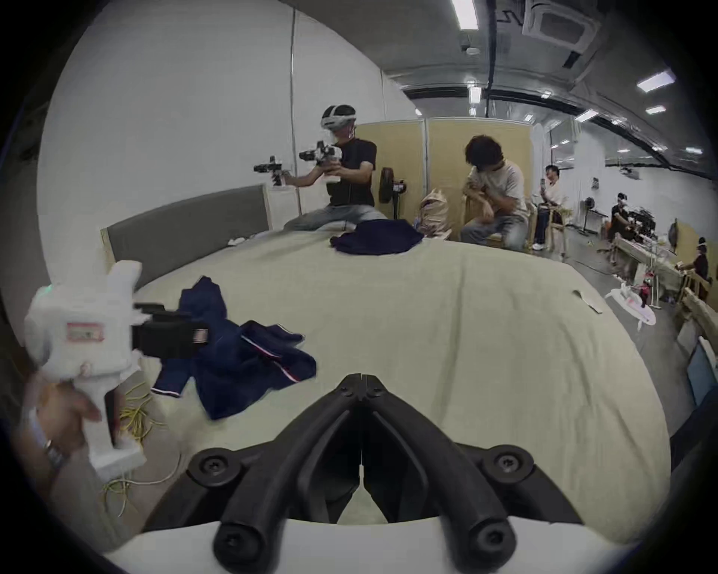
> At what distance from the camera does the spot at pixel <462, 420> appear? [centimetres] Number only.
23.2
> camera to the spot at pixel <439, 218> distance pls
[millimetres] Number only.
1736
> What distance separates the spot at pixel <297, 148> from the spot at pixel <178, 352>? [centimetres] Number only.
205.3
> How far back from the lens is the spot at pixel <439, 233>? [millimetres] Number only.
1713
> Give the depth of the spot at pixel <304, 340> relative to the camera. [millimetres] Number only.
409
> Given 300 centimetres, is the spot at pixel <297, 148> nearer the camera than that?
Yes
